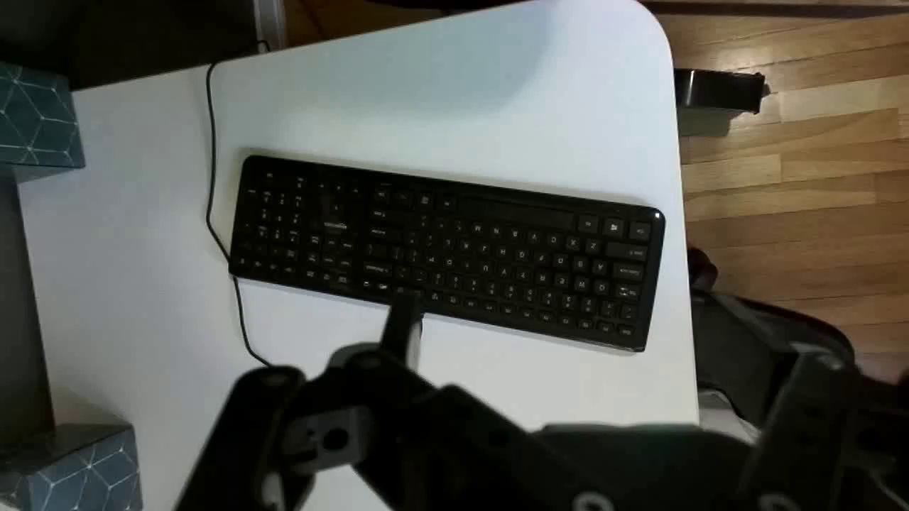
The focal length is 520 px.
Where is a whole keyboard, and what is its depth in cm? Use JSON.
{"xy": [454, 248], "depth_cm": 52.9}
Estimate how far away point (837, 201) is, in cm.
106.8
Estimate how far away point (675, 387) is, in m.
0.507
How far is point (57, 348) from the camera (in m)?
0.686
